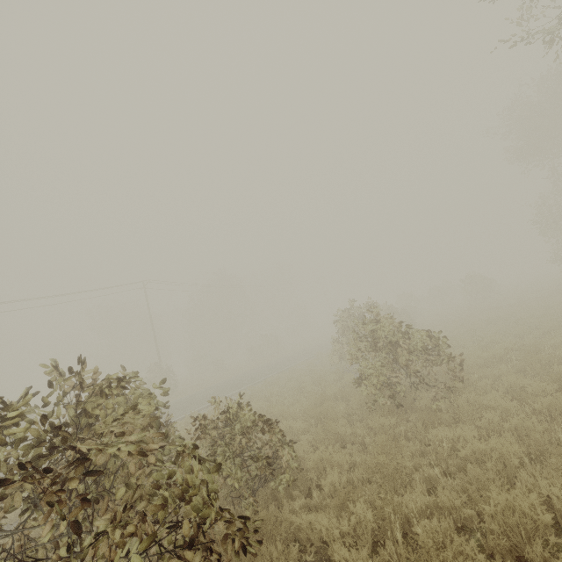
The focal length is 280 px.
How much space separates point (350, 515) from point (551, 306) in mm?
17548

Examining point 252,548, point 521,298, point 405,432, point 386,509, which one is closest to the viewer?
point 252,548

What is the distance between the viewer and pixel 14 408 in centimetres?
313

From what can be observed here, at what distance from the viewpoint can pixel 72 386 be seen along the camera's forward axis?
4414mm

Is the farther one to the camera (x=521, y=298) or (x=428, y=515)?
(x=521, y=298)

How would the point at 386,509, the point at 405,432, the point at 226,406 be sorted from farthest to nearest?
the point at 405,432 > the point at 226,406 > the point at 386,509

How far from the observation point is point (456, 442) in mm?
5570

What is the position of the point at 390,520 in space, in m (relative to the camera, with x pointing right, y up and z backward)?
(1.58, -3.45, -4.05)

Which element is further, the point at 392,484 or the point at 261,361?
the point at 261,361

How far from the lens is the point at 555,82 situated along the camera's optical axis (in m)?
21.9

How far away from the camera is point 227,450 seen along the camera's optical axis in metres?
5.02

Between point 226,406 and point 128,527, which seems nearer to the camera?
point 128,527

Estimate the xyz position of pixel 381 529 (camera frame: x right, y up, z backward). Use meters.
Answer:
(1.45, -3.58, -4.05)

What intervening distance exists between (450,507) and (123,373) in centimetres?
549

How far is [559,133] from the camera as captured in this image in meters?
23.7

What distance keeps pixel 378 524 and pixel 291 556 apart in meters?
1.29

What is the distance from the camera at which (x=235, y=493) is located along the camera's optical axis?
5926mm
